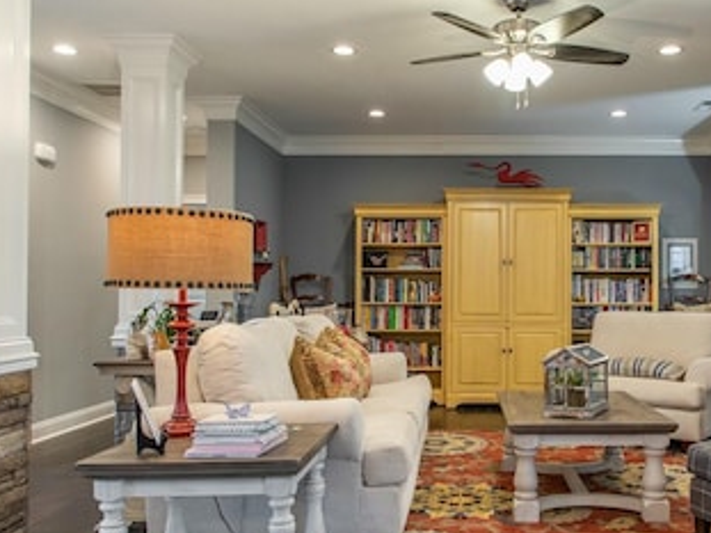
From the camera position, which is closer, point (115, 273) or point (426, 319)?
point (115, 273)

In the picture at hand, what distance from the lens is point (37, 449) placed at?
5.02 meters

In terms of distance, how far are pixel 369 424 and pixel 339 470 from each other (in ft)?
1.32

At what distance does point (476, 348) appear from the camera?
669 centimetres

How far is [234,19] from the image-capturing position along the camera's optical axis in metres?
4.39

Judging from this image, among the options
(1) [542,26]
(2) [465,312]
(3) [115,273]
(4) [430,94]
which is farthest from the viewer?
(2) [465,312]

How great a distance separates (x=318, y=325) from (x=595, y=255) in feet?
12.6

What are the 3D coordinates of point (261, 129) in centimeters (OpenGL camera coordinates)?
(-81, 121, -668)

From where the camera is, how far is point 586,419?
3.12m

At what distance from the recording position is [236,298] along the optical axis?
5652 mm

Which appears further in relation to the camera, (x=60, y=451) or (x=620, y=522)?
(x=60, y=451)

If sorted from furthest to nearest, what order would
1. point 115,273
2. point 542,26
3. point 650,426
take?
point 542,26 → point 650,426 → point 115,273

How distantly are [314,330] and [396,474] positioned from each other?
59.3 inches

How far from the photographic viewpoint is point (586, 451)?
4.34 m

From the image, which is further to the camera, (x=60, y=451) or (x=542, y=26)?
(x=60, y=451)

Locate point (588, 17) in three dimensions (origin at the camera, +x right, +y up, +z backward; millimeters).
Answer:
(1145, 1205, -3442)

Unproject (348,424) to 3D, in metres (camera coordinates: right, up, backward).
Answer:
(-0.02, -0.56, -2.50)

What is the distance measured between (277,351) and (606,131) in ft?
15.6

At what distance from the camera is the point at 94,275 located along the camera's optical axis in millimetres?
6256

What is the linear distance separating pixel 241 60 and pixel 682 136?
14.2ft

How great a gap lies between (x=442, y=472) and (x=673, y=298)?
12.9 feet

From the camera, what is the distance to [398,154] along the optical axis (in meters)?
7.34

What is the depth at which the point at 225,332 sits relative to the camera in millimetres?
2799
